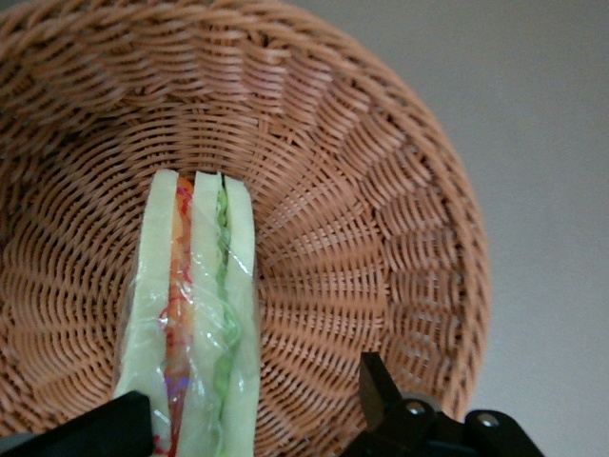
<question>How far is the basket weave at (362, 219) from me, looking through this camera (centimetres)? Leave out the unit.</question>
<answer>21.3</answer>
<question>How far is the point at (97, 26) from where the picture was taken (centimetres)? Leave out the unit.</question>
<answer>15.6</answer>
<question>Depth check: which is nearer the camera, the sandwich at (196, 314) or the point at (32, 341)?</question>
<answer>sandwich at (196, 314)</answer>
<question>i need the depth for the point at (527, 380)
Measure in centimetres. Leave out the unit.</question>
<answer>24.8</answer>
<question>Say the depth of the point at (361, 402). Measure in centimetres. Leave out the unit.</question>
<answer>14.0</answer>
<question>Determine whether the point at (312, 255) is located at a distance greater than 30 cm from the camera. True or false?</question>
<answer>false</answer>
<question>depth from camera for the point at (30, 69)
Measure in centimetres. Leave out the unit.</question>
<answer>16.0</answer>
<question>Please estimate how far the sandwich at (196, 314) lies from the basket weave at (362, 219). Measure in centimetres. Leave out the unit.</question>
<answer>11.2</answer>
